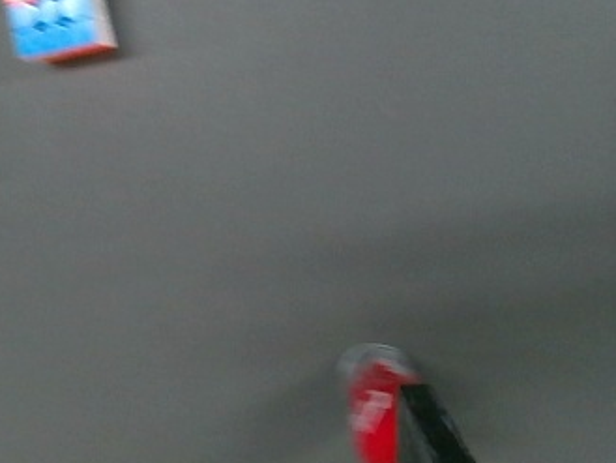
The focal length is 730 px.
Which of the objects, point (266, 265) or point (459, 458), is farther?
point (266, 265)

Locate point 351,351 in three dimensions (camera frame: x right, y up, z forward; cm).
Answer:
(3.2, -9.2, 58.7)

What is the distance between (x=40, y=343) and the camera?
1.879 ft

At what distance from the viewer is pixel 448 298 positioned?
1.915 feet

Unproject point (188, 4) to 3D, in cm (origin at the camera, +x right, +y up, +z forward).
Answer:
(-9.0, 16.9, 52.4)

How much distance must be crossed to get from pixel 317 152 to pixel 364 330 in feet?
0.474

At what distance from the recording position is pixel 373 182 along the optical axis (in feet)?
1.840

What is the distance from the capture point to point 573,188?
57.1 cm

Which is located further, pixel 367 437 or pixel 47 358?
pixel 47 358

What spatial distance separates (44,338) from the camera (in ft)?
1.877

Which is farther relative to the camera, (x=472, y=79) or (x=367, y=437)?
(x=472, y=79)

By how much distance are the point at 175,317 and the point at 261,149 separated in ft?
0.491

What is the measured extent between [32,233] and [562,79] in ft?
1.380

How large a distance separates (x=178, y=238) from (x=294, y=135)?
0.394 ft

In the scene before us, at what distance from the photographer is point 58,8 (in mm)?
466

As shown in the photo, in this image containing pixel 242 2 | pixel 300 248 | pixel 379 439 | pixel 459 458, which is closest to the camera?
pixel 459 458

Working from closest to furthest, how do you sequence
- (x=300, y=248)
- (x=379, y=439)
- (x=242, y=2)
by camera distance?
(x=379, y=439), (x=242, y=2), (x=300, y=248)

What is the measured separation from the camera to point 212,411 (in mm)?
592

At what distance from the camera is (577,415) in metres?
0.610

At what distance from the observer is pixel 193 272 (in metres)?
0.567

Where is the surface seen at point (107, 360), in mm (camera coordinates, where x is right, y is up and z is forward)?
(-161, -103, 579)

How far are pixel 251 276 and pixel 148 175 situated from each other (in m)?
0.112

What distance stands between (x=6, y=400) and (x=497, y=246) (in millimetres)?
408
